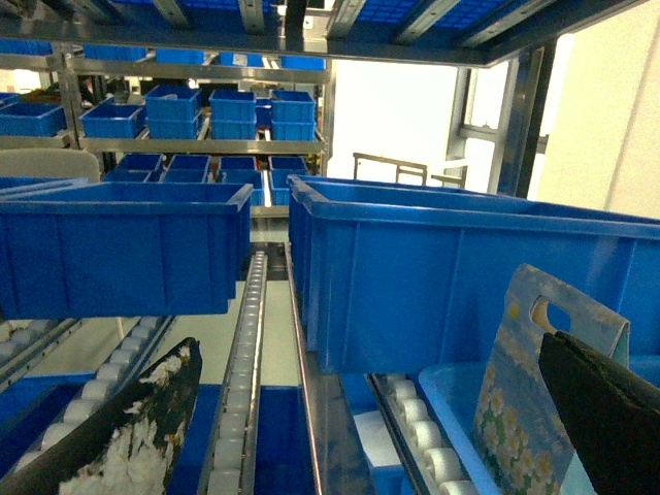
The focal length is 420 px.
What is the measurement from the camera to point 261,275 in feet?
2.761

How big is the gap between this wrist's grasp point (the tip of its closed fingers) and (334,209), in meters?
0.270

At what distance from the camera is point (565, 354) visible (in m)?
0.094

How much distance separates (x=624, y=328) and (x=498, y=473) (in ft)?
0.495

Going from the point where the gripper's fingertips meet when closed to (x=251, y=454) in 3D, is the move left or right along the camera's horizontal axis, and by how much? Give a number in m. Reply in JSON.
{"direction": "left", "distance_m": 0.087}

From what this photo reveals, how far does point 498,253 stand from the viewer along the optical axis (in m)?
0.410

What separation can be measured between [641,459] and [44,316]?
707 mm

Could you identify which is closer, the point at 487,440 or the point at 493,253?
the point at 487,440

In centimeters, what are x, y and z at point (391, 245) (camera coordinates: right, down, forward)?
(4.5, -1.1, 38.5)

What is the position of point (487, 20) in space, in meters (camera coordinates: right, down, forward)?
(0.281, -0.463, 0.803)

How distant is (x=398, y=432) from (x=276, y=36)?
81.3 centimetres

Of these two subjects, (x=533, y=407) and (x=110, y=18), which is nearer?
(x=533, y=407)

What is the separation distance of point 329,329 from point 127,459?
33.4cm

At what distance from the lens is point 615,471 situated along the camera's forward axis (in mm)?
80

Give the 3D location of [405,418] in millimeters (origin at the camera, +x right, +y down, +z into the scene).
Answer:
(60, 154, 395)

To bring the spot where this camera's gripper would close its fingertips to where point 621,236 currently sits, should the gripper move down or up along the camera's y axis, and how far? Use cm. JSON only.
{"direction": "up", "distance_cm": 4.4}

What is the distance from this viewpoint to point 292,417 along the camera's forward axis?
2.721ft

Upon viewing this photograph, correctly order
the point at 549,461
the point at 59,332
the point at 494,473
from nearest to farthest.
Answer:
the point at 549,461 < the point at 494,473 < the point at 59,332

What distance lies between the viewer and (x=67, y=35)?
2.649 ft

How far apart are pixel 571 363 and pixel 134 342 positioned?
0.557m

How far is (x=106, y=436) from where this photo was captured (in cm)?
6.7

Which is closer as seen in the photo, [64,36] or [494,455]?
[494,455]

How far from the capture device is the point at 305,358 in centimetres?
44.3

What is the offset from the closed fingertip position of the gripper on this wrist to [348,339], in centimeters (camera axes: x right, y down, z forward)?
(-0.3, 5.8, 30.6)

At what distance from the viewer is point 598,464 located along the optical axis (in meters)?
0.085

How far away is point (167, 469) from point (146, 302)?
58.2 centimetres

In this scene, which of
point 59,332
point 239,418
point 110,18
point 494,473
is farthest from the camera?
point 110,18
